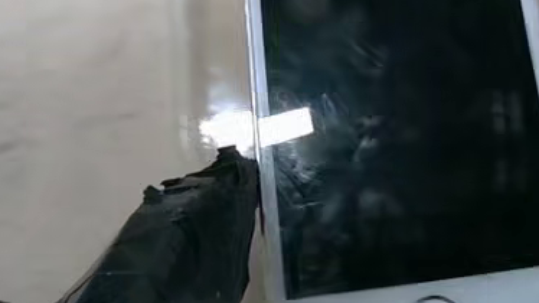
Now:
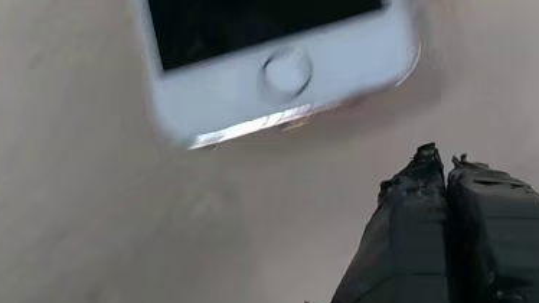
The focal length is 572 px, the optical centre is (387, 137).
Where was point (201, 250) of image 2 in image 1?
out of view
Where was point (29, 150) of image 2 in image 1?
out of view
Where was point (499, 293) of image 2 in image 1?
on the gripper
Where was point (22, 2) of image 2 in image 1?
out of view
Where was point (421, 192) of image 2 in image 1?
on the gripper
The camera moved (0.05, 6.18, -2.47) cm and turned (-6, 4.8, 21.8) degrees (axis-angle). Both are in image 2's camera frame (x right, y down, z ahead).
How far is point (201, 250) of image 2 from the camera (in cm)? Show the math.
Match in image 1: out of view, so can't triangulate
Estimated depth ~ 12.4 cm
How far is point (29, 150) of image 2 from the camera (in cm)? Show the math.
Match in image 1: out of view, so can't triangulate
Estimated depth ~ 12.8 cm
